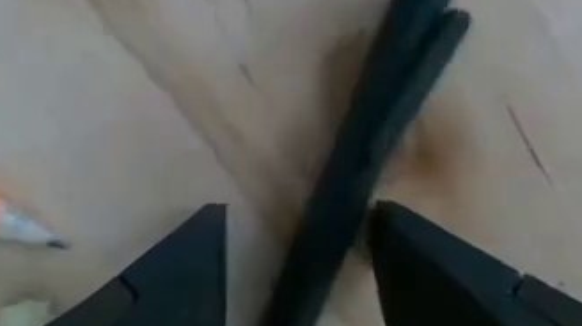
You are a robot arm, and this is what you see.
In the image, to point at the dark pen at (361, 172), up or down for the end effector?
Answer:
up
What distance separates the dark pen at (361, 172) from the camera?
Answer:
roughly 10 centimetres
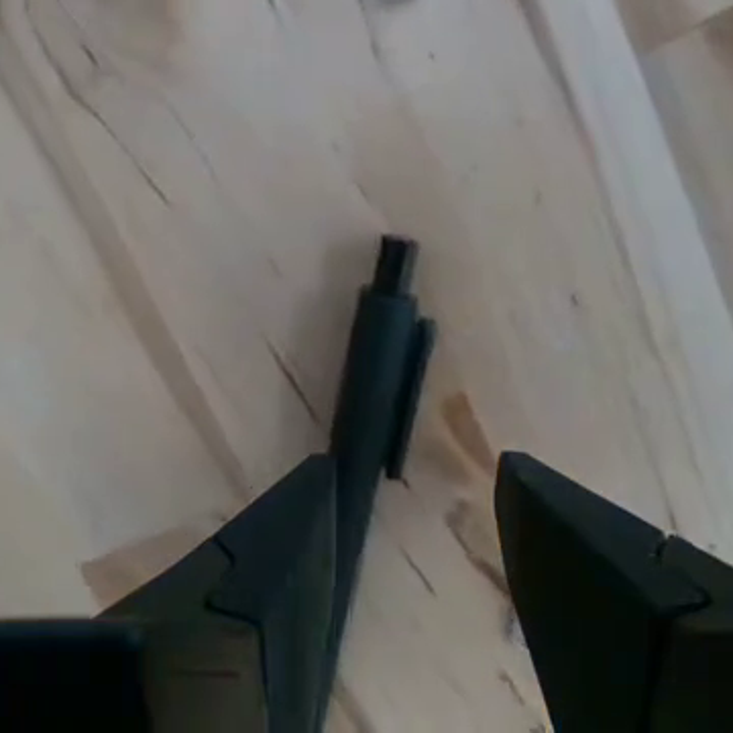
In the image, to point at the thin dark pen at (377, 377), up or down for the end effector?
Answer:
up
What distance separates the thin dark pen at (377, 377) from the camera?
Answer:
roughly 11 centimetres
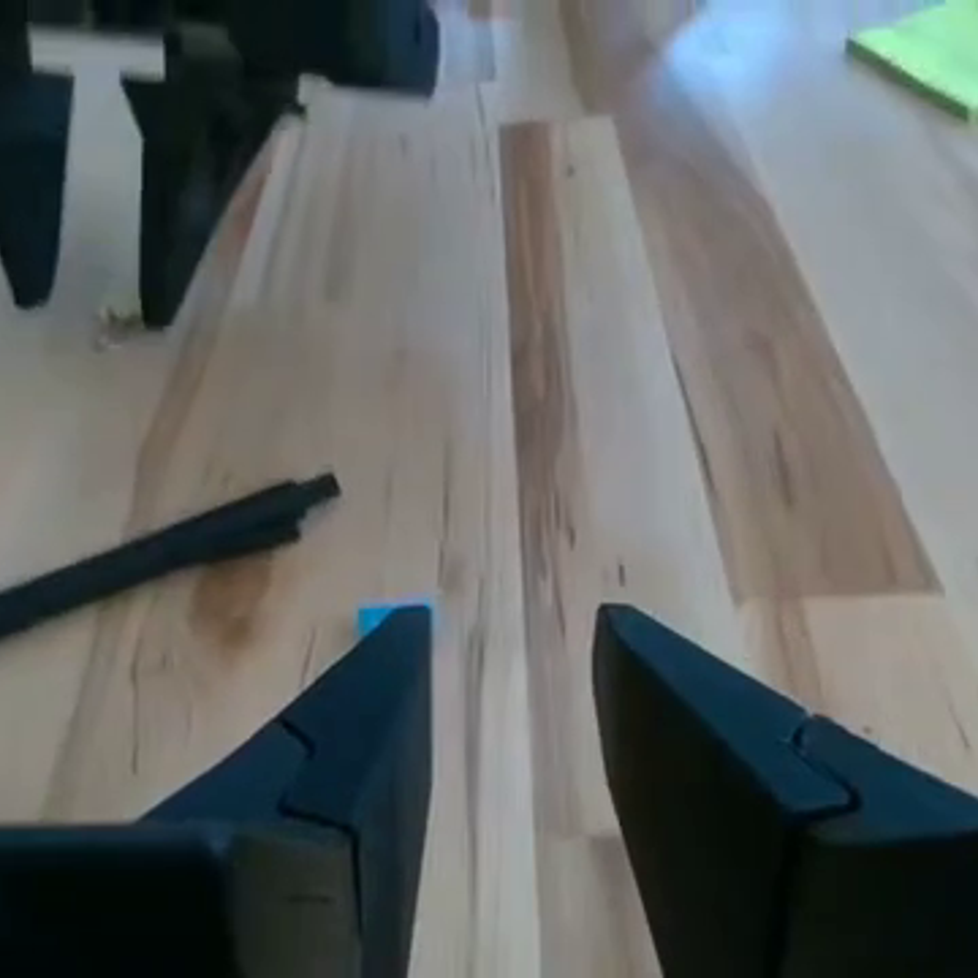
What distance separates the dark pen from the camera?
Answer:
roughly 20 centimetres
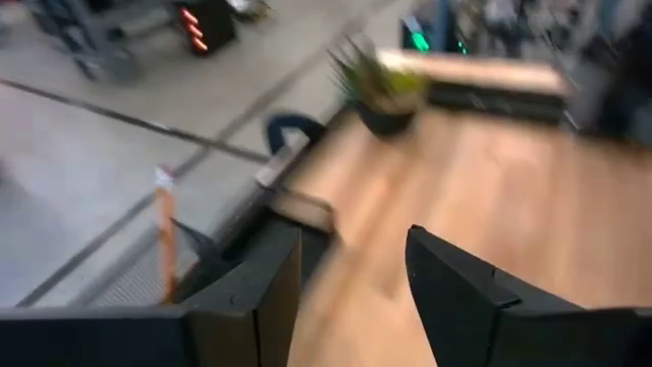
What distance separates the potted plant at (379, 86) from the camera?
Answer:
roughly 45 centimetres
